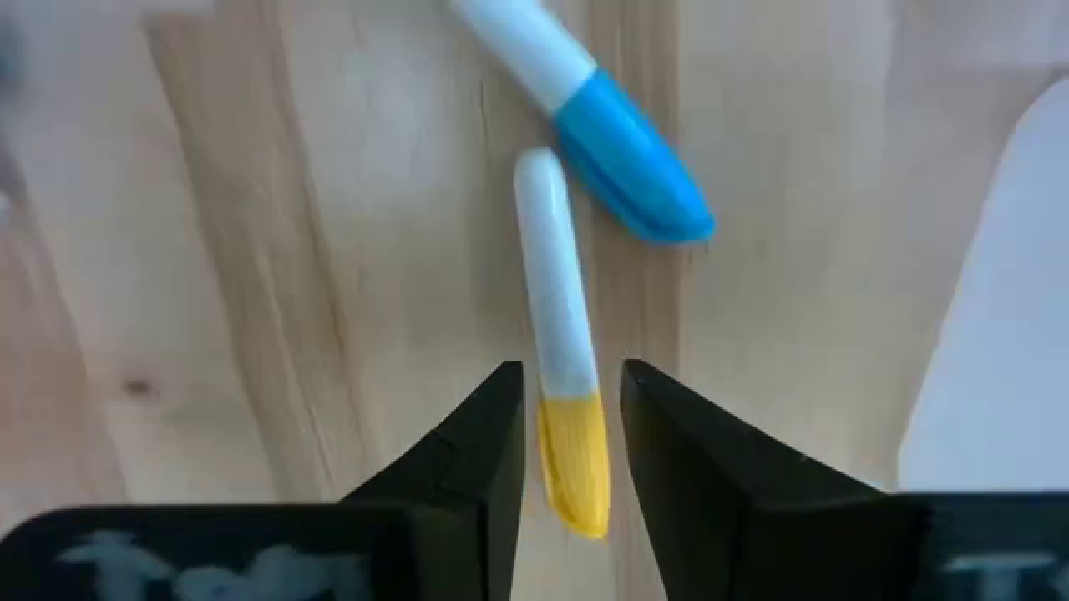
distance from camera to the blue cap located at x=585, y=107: 0.10m
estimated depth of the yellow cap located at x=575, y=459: 0.12m
